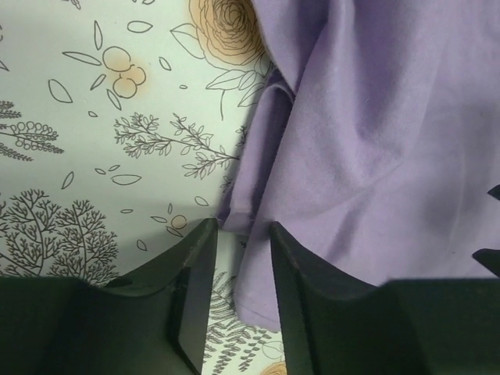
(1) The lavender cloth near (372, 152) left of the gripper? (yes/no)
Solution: No.
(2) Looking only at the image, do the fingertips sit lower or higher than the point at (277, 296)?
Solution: Higher.
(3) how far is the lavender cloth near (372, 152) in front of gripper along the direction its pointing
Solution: Approx. 0.030 m.
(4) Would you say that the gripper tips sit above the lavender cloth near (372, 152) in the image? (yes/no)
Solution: No.
